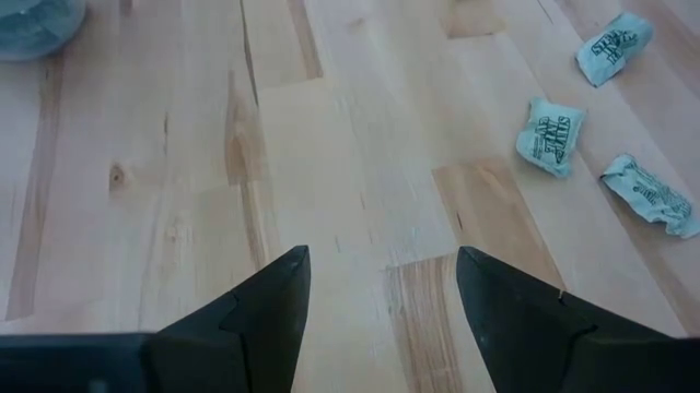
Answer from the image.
Is the small pale green paper sachet at x=657, y=202 less than 100 mm from where the fingers end?
no
